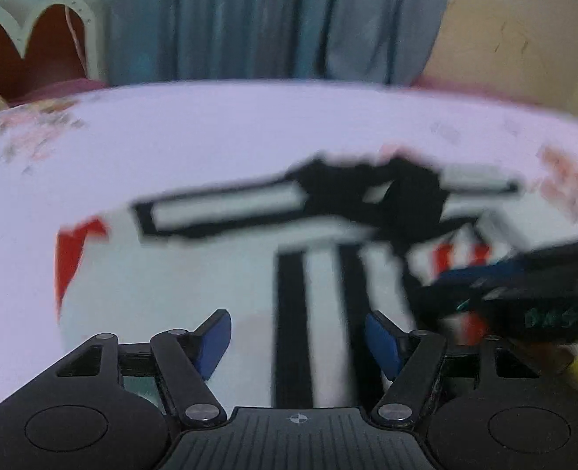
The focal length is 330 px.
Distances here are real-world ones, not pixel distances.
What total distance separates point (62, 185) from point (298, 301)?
21.5 centimetres

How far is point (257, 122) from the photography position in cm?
33.2

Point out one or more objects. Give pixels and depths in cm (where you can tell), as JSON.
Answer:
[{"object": "heart-shaped brown headboard", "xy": [49, 35]}, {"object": "small white garment", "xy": [167, 286], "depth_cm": 17.2}, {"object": "grey-blue curtain", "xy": [277, 9], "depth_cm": 113.5}, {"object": "lilac bedsheet", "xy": [211, 132], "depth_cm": 30.8}]

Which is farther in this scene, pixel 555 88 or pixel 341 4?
pixel 555 88

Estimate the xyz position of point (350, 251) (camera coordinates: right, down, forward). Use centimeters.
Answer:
(4.0, 1.1, 21.1)

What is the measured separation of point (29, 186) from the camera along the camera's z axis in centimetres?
21.9

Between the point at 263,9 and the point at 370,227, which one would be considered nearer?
the point at 370,227

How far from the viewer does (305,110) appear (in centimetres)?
37.3

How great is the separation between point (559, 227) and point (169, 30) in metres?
1.392

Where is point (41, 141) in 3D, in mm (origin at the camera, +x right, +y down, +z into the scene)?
(-265, -100, 268)

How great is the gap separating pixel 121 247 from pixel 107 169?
10.6 centimetres

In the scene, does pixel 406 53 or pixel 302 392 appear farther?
pixel 406 53

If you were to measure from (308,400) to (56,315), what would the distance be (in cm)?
14.4

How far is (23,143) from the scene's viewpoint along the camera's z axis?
26.3cm

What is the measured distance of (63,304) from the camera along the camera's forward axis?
0.480ft

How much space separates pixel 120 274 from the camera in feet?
0.556

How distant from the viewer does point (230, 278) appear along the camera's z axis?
18.4 cm

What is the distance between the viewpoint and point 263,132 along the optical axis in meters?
0.317
